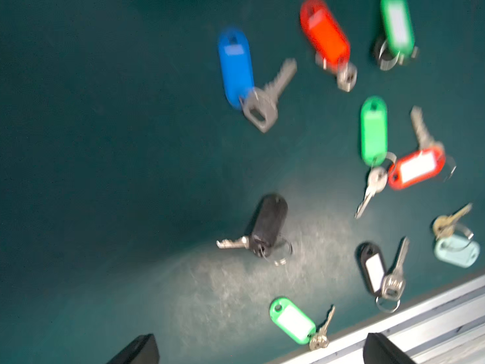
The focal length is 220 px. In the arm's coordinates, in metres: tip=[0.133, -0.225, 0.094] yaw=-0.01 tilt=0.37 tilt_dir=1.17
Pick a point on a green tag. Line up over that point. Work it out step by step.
Green tag: pixel (288, 317)
Spot straight below the gripper: (245, 258)
Error right in the image ≈ 0.037 m
Error up in the image ≈ -0.052 m
Image right, in the arm's axes = (cos(yaw), sin(yaw)) = (cos(-0.01), sin(-0.01)) = (1.000, -0.010)
Image up, in the arm's axes = (-sin(yaw), cos(yaw)) = (0.010, 1.000)
Move = error right * image right + error up * image up = 0.037 * (1.000, -0.010) + (-0.052) * (0.010, 1.000) = (0.036, -0.052) m
Goal = tip + move = (0.133, -0.225) + (0.036, -0.052) = (0.169, -0.277) m
Distance to move = sqrt(0.036^2 + (-0.052)^2) = 0.063 m
Lined up to begin with (within 0.02 m)? 0.063 >= 0.02, so no
